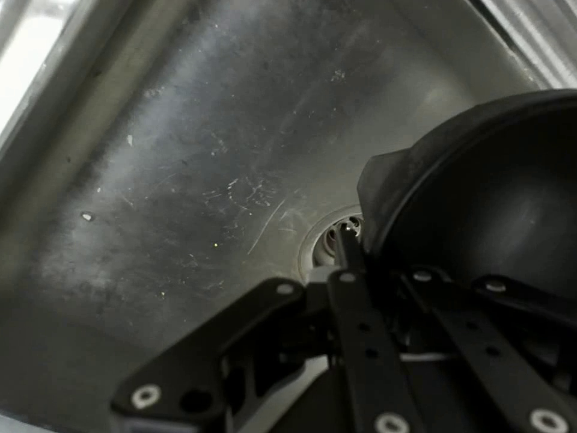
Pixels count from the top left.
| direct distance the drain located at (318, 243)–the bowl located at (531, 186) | 0.263 m |
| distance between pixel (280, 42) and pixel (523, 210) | 0.210 m |
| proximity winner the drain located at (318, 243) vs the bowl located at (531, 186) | the bowl |
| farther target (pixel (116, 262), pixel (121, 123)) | pixel (116, 262) |
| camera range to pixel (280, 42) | 0.317 m |
